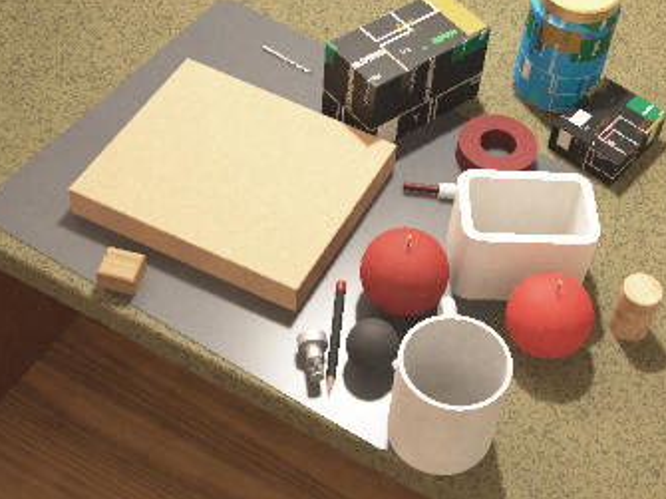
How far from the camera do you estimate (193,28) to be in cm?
112.8

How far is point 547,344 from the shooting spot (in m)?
0.880

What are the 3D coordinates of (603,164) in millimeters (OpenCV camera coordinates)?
(230, -73, 1025)

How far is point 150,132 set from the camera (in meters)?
1.003

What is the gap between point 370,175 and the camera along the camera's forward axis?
0.987 metres

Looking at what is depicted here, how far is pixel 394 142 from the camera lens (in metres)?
1.053

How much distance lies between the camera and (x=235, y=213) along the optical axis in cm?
95.3

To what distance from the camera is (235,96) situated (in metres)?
1.035

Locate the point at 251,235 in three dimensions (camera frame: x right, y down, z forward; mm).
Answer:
(-62, -10, 940)

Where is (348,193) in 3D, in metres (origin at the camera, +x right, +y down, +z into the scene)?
(0.013, -0.044, 0.973)

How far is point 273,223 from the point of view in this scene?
3.113 ft

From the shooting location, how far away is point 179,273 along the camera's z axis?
0.949 meters
